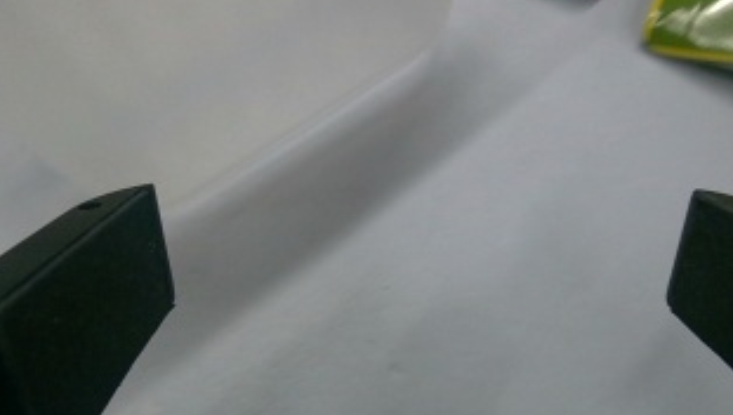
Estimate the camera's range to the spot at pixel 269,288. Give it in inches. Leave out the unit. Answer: 5.6
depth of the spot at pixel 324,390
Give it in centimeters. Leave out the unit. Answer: 12.8
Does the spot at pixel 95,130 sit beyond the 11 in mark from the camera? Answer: No.
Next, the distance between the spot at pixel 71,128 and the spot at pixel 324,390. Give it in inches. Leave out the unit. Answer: 3.3
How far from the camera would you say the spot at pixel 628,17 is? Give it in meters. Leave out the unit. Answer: 0.184
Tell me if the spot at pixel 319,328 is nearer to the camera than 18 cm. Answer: Yes.
